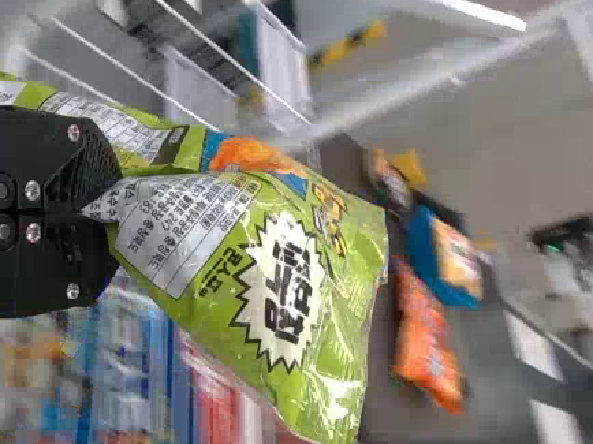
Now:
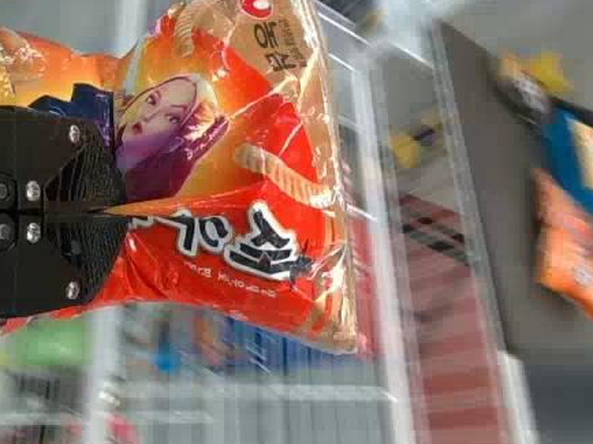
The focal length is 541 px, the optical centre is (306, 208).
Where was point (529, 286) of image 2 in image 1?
[388, 377]
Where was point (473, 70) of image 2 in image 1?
[347, 164]
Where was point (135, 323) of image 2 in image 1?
out of view
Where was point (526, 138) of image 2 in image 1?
[391, 231]
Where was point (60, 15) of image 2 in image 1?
out of view
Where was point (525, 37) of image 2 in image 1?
[394, 135]
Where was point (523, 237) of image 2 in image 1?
[384, 327]
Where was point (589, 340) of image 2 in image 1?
[439, 429]
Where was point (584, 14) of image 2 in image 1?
[444, 122]
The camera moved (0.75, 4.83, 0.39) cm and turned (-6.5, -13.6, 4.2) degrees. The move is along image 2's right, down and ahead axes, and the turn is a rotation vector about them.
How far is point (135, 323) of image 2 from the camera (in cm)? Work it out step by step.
In image 1: out of view, so can't triangulate
Estimated depth ~ 50.0 cm
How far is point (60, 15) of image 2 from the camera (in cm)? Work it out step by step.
In image 1: out of view, so can't triangulate
Estimated depth ~ 145.4 cm
